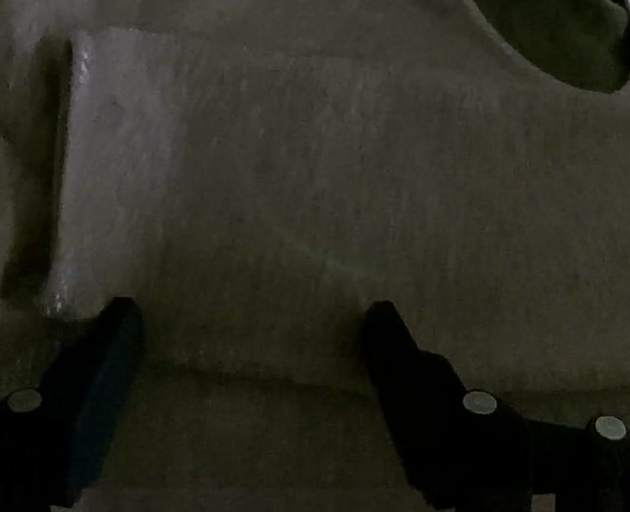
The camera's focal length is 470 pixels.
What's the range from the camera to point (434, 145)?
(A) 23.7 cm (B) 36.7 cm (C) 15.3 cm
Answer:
C
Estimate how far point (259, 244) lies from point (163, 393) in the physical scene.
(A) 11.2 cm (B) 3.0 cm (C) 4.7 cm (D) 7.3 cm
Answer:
C
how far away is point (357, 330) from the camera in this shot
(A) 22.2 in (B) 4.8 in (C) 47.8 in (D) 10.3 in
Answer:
B
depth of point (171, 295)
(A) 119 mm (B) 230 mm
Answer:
A
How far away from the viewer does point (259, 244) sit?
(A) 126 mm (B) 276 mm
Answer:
A
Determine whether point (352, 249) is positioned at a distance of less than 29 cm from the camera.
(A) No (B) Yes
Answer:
B
